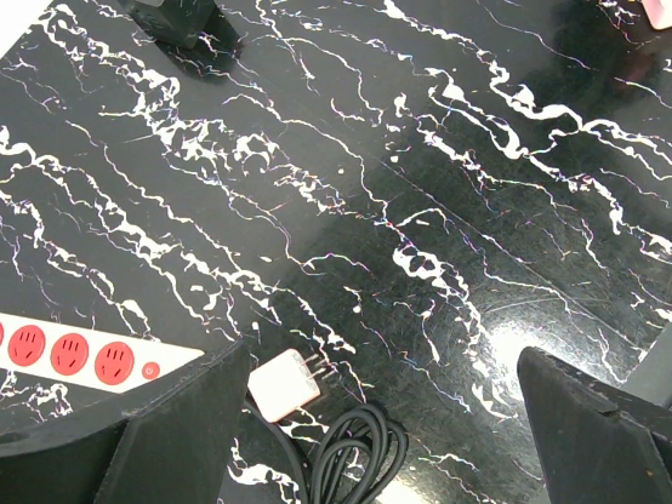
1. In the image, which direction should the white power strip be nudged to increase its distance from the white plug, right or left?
left
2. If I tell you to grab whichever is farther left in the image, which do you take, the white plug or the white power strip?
the white power strip
